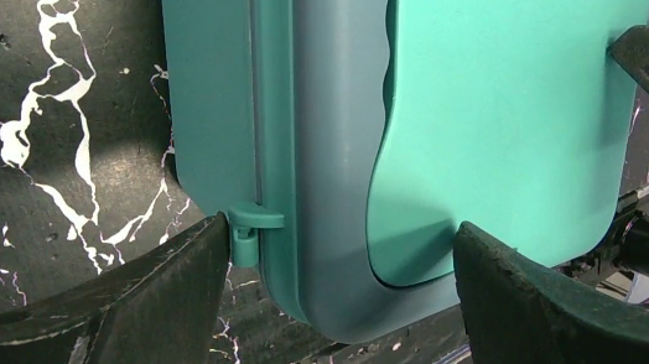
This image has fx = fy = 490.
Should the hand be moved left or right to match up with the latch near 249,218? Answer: left
